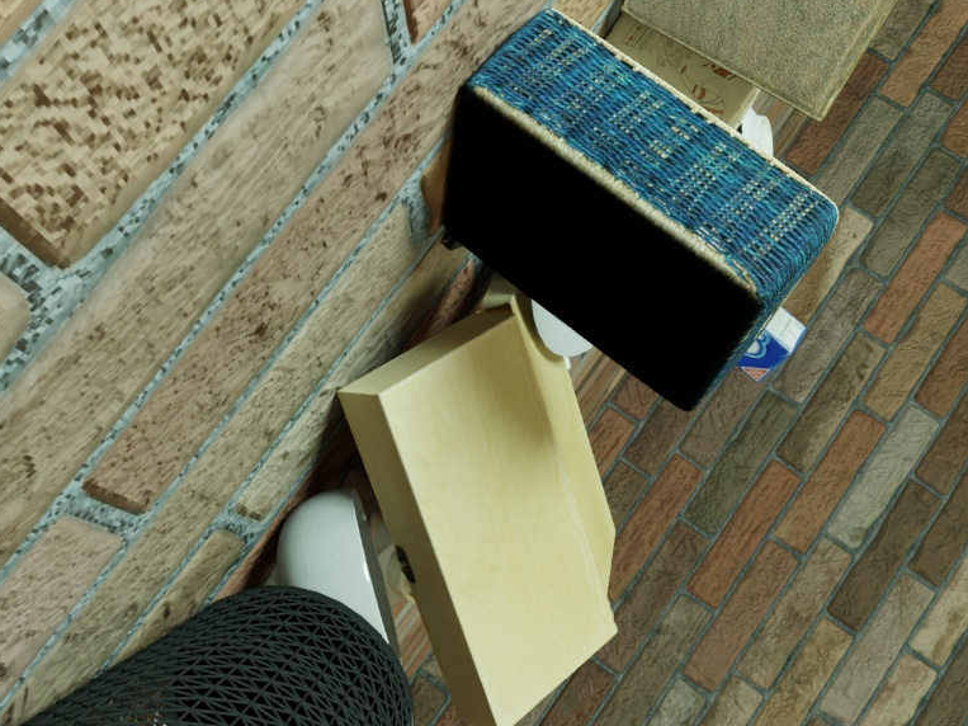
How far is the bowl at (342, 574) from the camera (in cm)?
78.2
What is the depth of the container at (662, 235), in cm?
62.1
